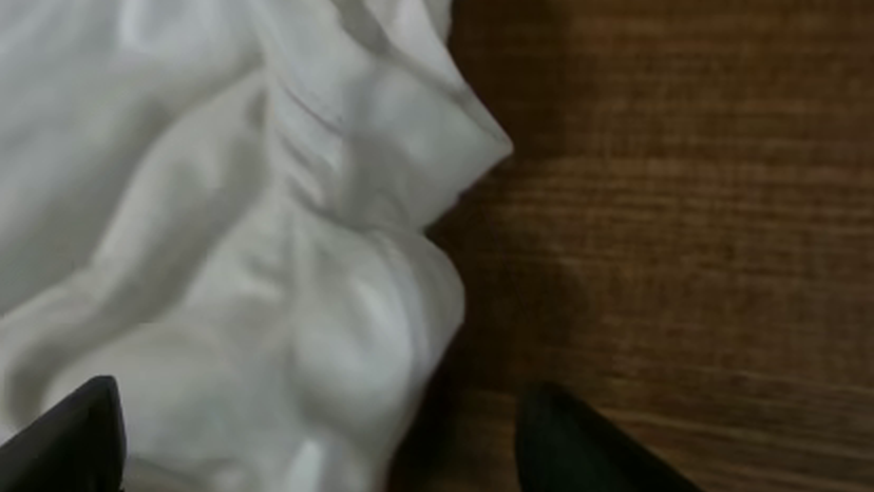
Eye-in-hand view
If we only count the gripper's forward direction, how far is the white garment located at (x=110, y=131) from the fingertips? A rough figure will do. 7cm from the fingertips.
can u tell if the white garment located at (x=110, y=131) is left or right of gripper For the white garment located at (x=110, y=131), it's left.
